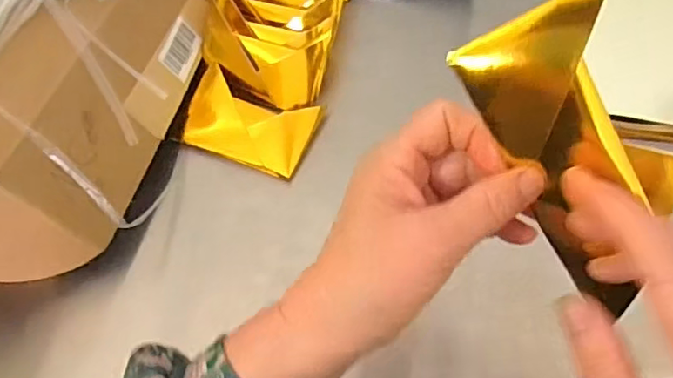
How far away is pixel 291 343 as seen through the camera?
0.26 meters

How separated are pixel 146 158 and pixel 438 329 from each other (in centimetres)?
26.6

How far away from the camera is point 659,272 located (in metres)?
0.21

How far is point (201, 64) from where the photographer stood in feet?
1.62

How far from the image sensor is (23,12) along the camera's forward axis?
1.300ft

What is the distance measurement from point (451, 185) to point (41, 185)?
0.807ft

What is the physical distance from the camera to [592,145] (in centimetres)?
25.7

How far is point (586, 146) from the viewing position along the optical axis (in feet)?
0.85

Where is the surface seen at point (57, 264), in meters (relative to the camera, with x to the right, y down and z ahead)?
(-0.173, 0.045, 0.384)

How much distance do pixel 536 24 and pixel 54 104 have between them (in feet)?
0.98

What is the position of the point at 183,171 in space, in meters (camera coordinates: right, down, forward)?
(-0.116, -0.015, 0.459)

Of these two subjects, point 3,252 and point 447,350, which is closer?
point 3,252

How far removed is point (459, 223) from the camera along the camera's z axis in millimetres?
248

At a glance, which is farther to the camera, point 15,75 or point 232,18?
point 232,18

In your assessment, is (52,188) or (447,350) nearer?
(52,188)

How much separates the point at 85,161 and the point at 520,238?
276 mm

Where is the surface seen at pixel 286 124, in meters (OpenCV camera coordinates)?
(-0.038, -0.052, 0.465)

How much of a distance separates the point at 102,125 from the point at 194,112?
0.287ft

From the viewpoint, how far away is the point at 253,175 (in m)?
0.45

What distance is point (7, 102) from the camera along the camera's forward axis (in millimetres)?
364

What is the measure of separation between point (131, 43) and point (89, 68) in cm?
4.5
